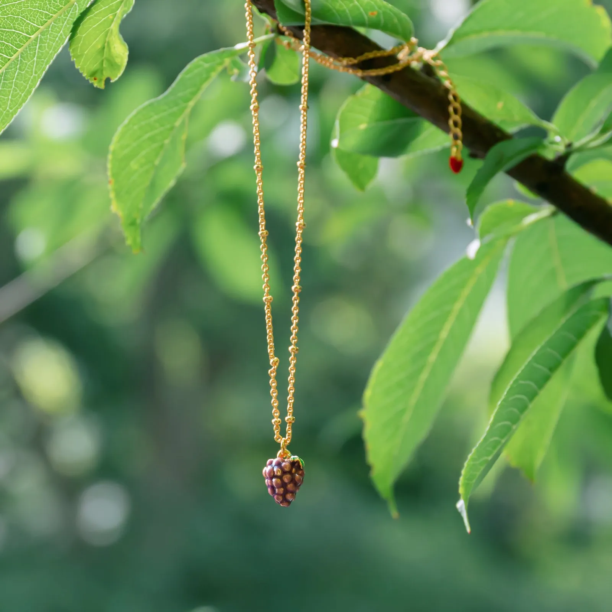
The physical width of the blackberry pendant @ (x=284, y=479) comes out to 10mm.
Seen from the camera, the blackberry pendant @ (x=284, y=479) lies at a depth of 253mm.
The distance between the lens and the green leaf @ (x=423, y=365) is 283mm.
